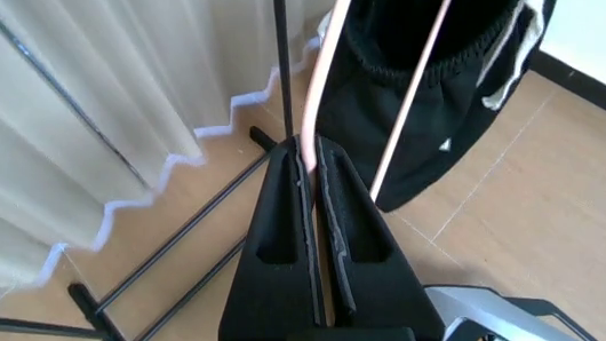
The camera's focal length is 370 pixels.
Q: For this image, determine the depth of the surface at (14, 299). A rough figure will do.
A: roughly 1097 millimeters
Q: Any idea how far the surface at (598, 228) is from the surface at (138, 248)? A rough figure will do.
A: roughly 1436 millimeters
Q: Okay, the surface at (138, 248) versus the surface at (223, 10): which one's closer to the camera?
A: the surface at (223, 10)
